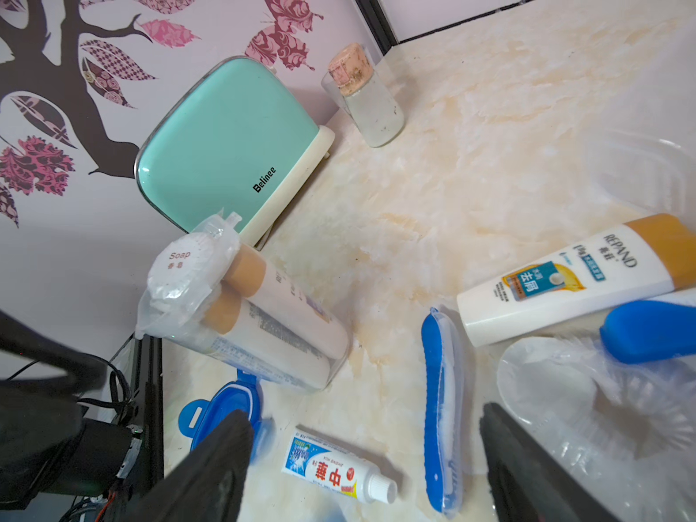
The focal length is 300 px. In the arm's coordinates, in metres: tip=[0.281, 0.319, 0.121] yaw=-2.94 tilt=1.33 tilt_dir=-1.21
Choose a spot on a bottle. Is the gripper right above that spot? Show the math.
Bottle: at (648, 256)
Spot straight below the gripper: (477, 491)
Error right in the picture ≈ 0.119 m
Error up in the picture ≈ 0.076 m
Picture right, in the arm's axes = (cos(yaw), sin(yaw)) = (cos(-2.94), sin(-2.94)) = (-0.980, -0.200)
Picture up, in the arm's axes = (-sin(yaw), cos(yaw)) = (0.200, -0.980)
Move = error right × picture right + error up × picture up = 0.119 × (-0.980, -0.200) + 0.076 × (0.200, -0.980) = (-0.101, -0.098) m
Target = tip + move = (0.281, 0.319) + (-0.101, -0.098) = (0.180, 0.221) m
Length of the move = √((-0.101)² + (-0.098)²) = 0.141 m
Lined up (within 0.02 m)? 0.141 ≥ 0.02, so no
